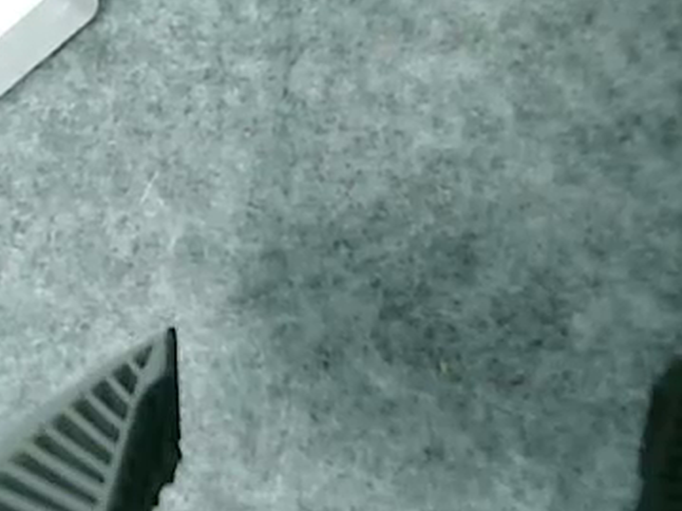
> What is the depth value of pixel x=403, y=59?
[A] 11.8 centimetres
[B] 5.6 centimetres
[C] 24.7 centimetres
[A]
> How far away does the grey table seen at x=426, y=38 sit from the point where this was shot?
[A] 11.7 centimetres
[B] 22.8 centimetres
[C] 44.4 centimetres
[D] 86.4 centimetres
[A]
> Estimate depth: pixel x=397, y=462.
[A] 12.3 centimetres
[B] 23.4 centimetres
[A]
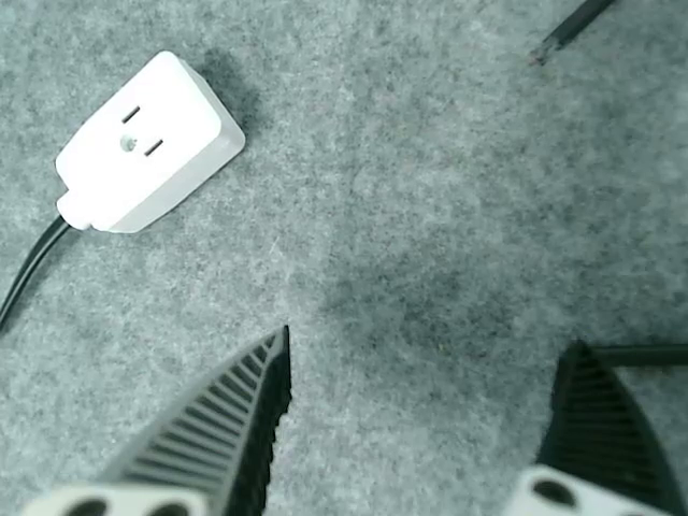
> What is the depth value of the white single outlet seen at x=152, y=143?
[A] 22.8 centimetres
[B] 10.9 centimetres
[B]
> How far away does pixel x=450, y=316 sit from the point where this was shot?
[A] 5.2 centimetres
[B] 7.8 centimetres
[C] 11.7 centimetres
[C]
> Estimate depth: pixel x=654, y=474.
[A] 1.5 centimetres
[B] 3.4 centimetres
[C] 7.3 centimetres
[C]
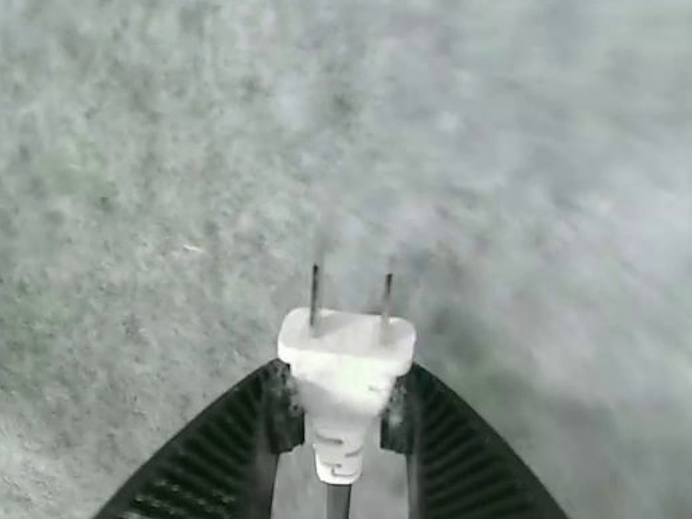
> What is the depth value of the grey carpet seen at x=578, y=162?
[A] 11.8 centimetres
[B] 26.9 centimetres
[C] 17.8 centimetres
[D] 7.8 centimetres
[A]
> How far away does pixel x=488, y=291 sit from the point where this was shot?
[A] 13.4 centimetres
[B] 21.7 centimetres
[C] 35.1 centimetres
[A]
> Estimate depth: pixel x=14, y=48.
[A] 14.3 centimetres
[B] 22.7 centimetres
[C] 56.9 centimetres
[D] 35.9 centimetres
[A]
